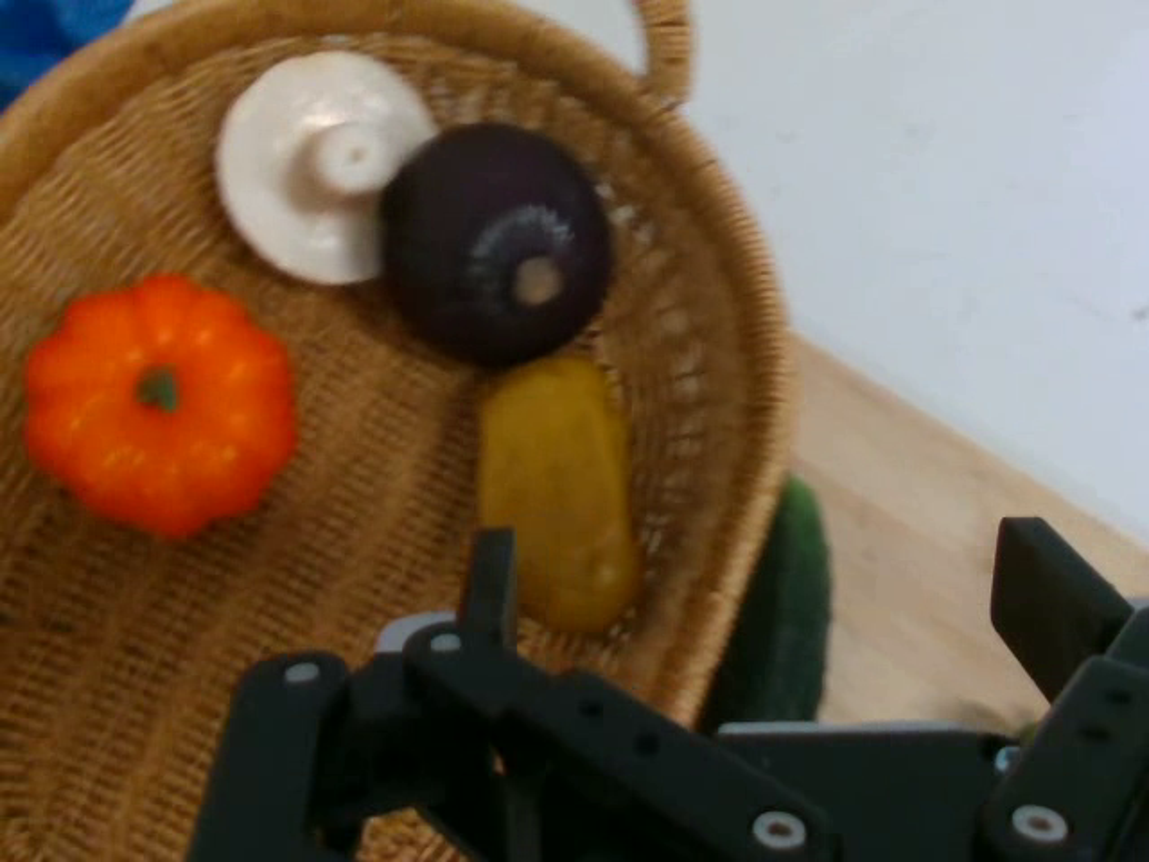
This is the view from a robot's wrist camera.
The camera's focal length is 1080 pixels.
What gripper opening do I need for the dark purple onion at pixel (499, 241)? [m] Leave out the unit.
0.078
What depth would a depth sensor at the camera report for the white mushroom at pixel (315, 166)? [m] Leave out the unit.
0.351
Report the depth value at the pumpkin at pixel (158, 404). [m] Leave out the unit.
0.329
Depth to the dark purple onion at pixel (499, 241), please. [m] Leave out the unit.
0.339
Based on this photo, what's the distance between the dark purple onion at pixel (499, 241) and the white mushroom at pixel (315, 166)? [m] Leave out the unit.
0.066
